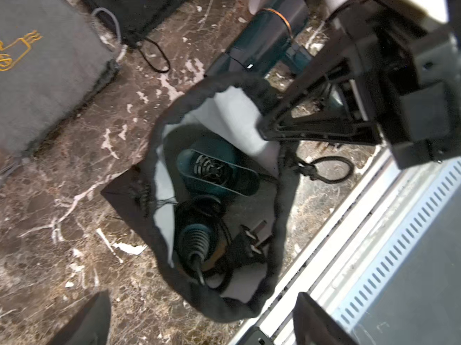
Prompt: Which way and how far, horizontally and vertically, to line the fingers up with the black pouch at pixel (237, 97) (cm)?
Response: right by 2.6 cm and up by 5.6 cm

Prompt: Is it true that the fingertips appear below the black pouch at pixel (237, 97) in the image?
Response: yes

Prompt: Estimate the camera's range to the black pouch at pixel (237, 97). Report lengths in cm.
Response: 16.5 cm

